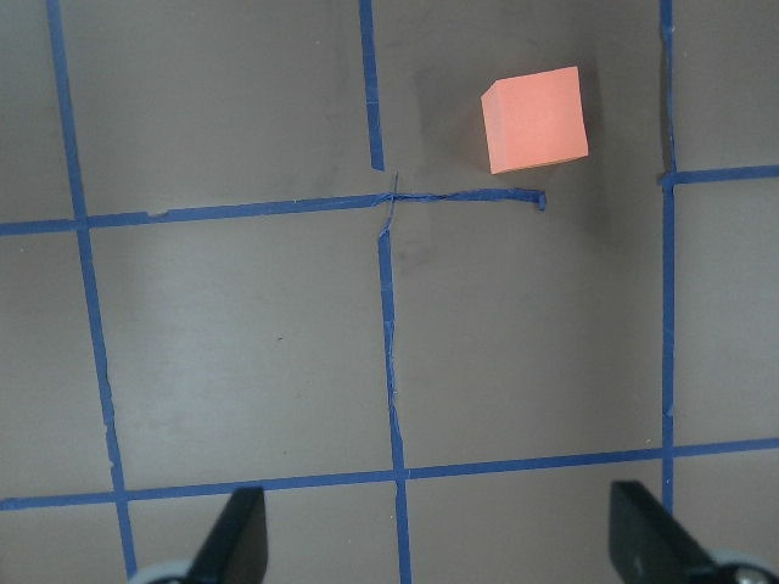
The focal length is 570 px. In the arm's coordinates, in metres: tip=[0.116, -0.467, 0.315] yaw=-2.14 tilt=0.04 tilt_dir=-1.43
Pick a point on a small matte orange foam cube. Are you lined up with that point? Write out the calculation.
Small matte orange foam cube: pixel (533, 122)
Where the gripper would land: (397, 333)
Gap right in the picture ~ 0.097 m
Gap up in the picture ~ 0.158 m
Picture right, in the arm's axes = (cos(yaw), sin(yaw)) = (cos(-2.14), sin(-2.14)) = (-0.539, -0.842)
Picture up, in the arm's axes = (-sin(yaw), cos(yaw)) = (0.842, -0.539)
Move = gap right * picture right + gap up * picture up = 0.097 * (-0.539, -0.842) + 0.158 * (0.842, -0.539) = (0.081, -0.167) m
Goal = tip + move = (0.116, -0.467) + (0.081, -0.167) = (0.197, -0.634) m
Distance to move = sqrt(0.081**2 + (-0.167)**2) = 0.186 m
Lined up (within 0.02 m)? 0.186 >= 0.02, so no
